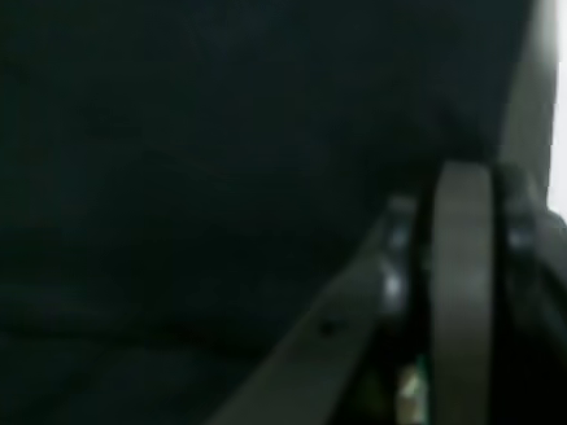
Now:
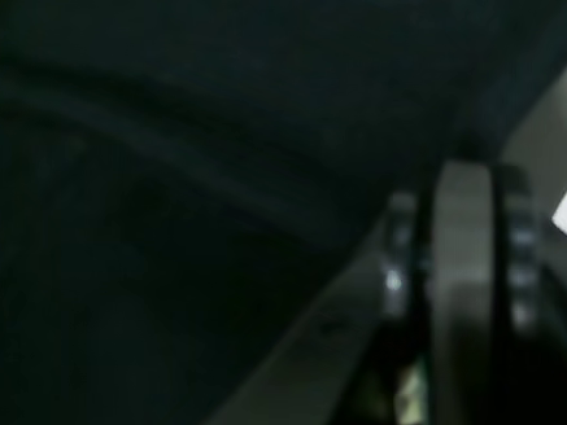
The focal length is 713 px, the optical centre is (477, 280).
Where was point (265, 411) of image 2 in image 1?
on the gripper
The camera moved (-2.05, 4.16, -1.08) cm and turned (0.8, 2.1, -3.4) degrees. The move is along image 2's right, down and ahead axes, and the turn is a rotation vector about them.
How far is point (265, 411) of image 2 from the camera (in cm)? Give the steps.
Match in image 1: it moves with the camera, so can't triangulate
Depth ≈ 7.3 cm
